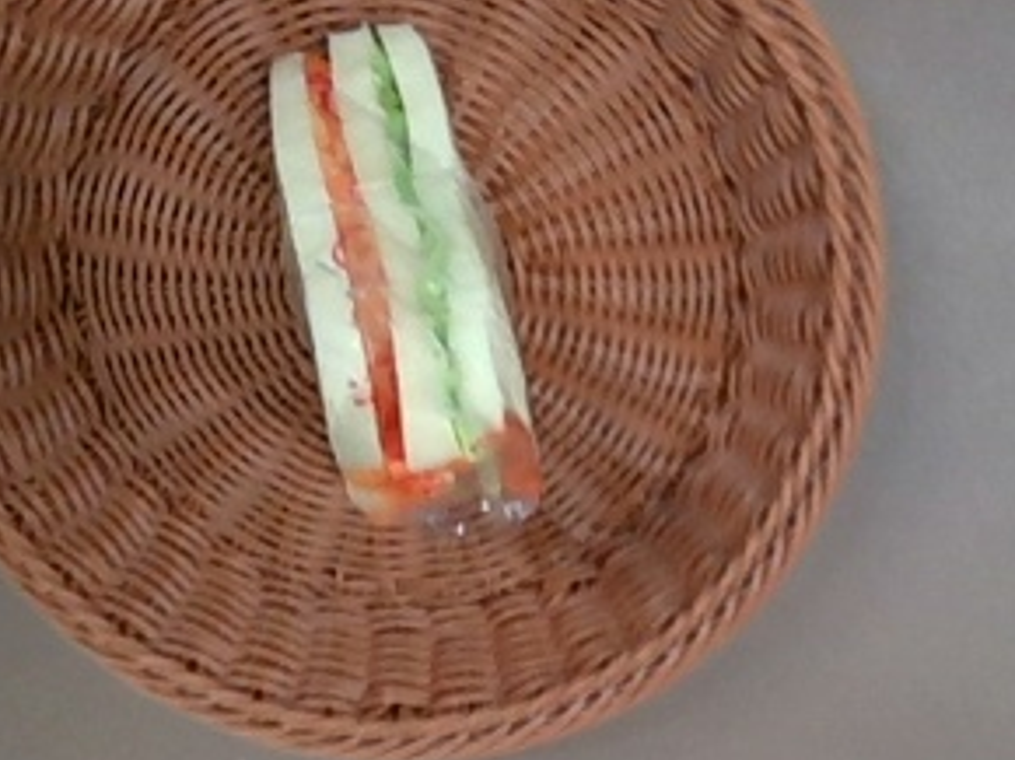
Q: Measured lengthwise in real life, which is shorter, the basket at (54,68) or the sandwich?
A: the sandwich
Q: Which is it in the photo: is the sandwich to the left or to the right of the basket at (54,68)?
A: right
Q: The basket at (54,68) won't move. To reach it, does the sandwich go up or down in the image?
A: up
